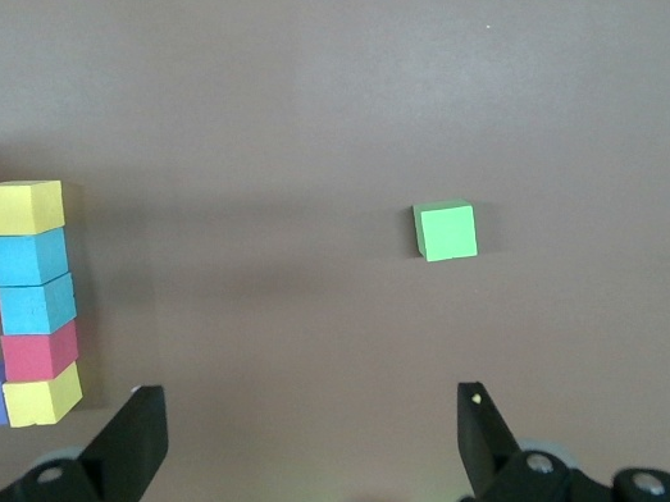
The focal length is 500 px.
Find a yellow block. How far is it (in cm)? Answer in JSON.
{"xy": [17, 208], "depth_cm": 56.9}
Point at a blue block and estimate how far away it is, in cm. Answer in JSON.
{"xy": [23, 259], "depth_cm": 58.0}
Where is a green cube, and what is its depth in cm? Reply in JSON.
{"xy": [443, 223], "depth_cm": 56.5}
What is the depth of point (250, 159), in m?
0.616
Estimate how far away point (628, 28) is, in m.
0.579
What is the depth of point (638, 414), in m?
0.661
